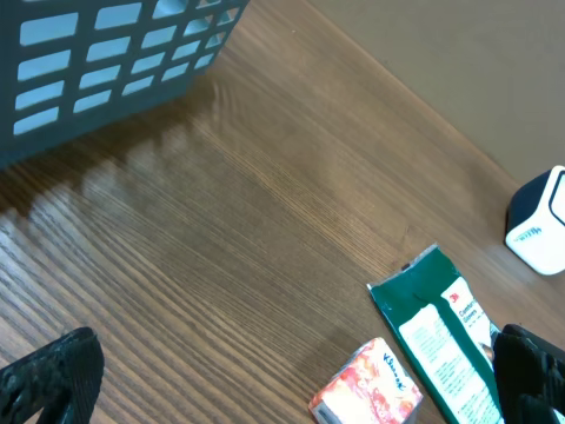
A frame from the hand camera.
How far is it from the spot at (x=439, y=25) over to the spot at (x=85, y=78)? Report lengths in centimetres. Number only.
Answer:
49.6
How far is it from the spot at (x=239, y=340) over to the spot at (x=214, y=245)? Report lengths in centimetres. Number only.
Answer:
7.3
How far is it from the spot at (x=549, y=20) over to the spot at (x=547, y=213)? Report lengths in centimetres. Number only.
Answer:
25.4
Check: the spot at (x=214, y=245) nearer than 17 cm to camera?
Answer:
no
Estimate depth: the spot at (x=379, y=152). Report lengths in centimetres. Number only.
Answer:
46.9
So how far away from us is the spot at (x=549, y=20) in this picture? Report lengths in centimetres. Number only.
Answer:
47.9
